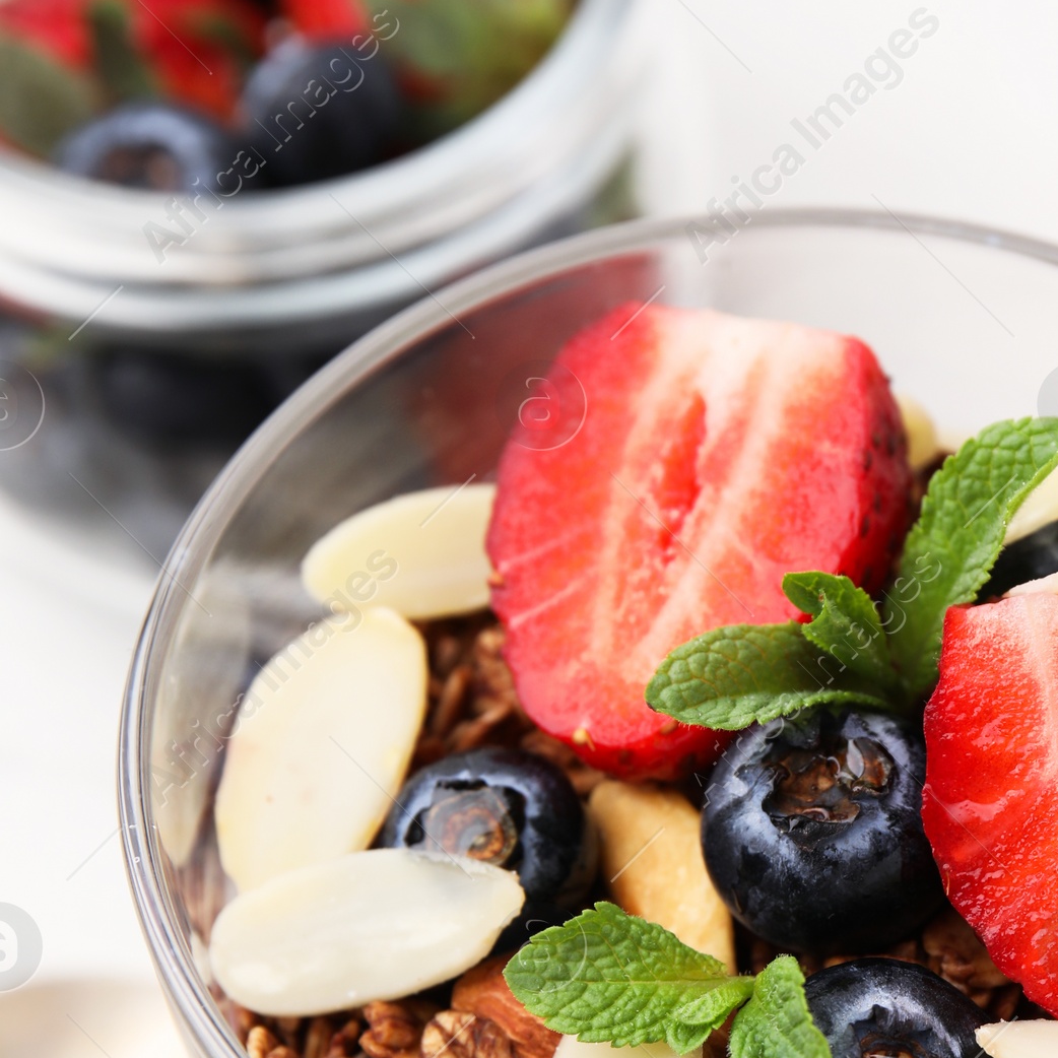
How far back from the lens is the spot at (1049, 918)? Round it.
Close to 22cm.

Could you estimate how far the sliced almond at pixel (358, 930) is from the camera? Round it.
It's 24cm away.

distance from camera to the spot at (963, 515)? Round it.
24cm or so.

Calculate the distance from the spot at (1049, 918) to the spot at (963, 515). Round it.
About 3cm, straight-line.

